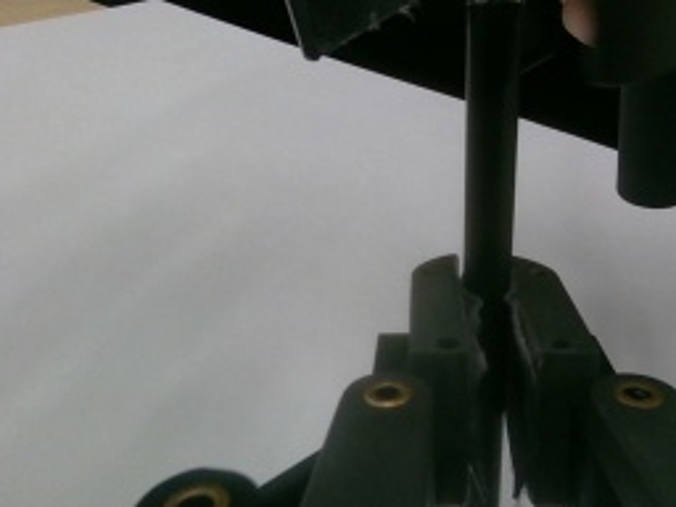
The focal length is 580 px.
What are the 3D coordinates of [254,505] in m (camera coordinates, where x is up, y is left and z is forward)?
(-0.026, 0.008, 0.059)

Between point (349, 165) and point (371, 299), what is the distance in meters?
0.123

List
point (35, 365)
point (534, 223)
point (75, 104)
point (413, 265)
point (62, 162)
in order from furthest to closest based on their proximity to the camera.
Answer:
point (75, 104)
point (534, 223)
point (62, 162)
point (413, 265)
point (35, 365)

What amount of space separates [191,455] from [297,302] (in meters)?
0.079

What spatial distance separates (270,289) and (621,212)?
0.805 ft

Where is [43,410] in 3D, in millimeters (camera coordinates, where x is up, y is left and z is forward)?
(-46, 85, 181)

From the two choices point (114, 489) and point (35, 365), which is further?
point (35, 365)

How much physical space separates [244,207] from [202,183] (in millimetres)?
28

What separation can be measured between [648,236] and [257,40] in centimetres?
35.4

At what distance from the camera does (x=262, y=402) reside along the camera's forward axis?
194mm

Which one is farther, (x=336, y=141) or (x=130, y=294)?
(x=336, y=141)

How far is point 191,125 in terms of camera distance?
0.352 meters

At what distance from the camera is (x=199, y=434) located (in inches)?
7.11

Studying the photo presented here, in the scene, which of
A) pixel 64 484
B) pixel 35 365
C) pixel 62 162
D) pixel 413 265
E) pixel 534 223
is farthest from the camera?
pixel 534 223

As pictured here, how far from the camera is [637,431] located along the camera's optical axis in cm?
6.0

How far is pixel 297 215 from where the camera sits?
0.291 m

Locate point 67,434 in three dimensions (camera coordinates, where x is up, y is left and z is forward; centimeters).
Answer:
(-5.2, 7.6, 17.5)

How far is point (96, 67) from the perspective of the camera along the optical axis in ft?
1.304

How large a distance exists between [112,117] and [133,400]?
0.207 meters

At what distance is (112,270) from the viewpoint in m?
0.237

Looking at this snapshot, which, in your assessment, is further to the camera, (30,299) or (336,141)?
(336,141)

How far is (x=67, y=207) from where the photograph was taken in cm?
26.7

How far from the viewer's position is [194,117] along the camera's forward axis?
36.1cm
